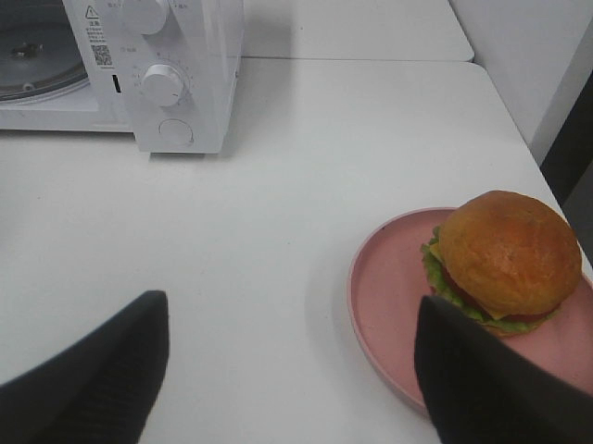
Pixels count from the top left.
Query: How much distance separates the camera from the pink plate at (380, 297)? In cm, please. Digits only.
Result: 39.0
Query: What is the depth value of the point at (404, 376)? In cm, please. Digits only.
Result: 34.5
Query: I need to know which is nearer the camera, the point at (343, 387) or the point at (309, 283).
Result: point at (343, 387)
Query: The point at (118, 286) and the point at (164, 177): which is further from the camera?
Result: point at (164, 177)
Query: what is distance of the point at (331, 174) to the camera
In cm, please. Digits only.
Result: 49.6
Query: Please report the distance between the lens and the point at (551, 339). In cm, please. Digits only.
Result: 35.8
